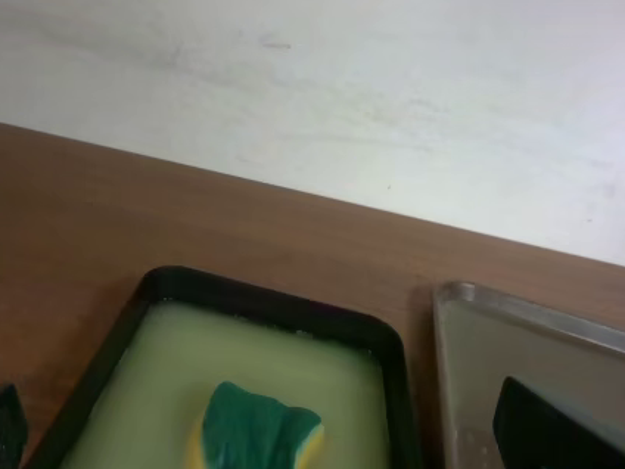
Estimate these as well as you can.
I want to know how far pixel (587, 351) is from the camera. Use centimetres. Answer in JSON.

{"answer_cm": 48.1}

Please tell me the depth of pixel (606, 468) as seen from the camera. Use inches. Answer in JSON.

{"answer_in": 2.8}

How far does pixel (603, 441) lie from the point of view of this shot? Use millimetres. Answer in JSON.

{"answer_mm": 71}

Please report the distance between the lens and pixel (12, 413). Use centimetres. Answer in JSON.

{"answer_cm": 8.6}

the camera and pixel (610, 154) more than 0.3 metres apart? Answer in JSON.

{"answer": true}

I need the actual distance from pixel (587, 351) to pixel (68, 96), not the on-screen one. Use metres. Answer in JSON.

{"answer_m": 0.654}

